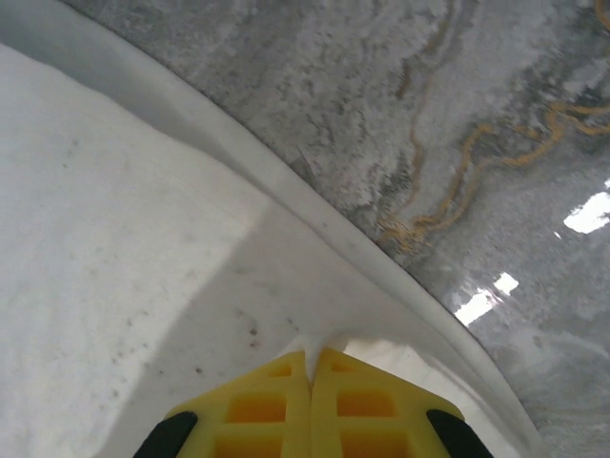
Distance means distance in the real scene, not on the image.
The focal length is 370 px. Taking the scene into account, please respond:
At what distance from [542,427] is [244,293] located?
12.9 cm

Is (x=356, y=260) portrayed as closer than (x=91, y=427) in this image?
Yes

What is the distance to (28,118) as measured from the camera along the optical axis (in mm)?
135

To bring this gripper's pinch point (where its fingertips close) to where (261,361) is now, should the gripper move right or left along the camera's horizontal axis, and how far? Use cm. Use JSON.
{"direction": "left", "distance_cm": 2.0}

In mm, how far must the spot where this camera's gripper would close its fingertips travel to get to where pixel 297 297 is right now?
50

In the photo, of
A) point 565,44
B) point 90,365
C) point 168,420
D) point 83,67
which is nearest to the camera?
point 168,420

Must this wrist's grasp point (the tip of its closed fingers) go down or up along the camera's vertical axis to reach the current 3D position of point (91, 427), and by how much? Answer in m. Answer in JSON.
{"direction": "down", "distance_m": 0.066}

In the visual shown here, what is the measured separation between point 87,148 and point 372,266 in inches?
4.41

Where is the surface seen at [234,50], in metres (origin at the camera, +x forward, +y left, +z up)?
(0.115, 0.022, 0.056)

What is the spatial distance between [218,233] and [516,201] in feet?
0.334

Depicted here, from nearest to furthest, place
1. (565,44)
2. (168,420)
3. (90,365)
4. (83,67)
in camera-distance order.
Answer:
(168,420) < (565,44) < (83,67) < (90,365)

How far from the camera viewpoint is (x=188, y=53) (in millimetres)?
118

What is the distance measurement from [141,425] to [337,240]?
140 mm

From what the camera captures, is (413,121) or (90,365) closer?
(413,121)

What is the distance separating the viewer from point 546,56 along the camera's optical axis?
0.338ft

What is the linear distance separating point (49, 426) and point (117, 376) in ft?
0.202

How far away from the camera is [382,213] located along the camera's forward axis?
126 mm

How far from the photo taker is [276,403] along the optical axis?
0.072m

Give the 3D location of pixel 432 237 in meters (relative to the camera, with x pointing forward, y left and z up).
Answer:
(0.126, -0.043, -0.003)

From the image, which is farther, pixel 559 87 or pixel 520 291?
pixel 520 291

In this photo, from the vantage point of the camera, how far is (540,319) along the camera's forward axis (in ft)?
0.427

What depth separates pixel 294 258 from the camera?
137mm

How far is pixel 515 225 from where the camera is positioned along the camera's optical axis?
12.0cm

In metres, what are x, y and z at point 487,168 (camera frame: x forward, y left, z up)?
(0.116, -0.057, 0.019)

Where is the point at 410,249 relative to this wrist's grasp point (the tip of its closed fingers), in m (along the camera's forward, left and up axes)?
(0.036, -0.035, 0.028)

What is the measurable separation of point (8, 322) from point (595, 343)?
0.806 feet

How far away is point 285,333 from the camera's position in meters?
0.149
